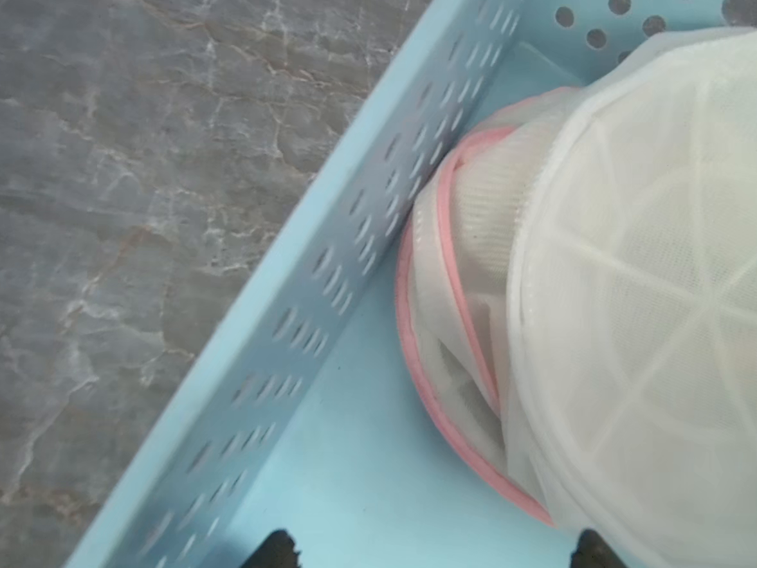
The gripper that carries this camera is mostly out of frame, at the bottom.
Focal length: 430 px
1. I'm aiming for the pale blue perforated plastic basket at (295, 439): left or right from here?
Left
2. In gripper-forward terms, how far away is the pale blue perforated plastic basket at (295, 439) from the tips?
5.4 centimeters
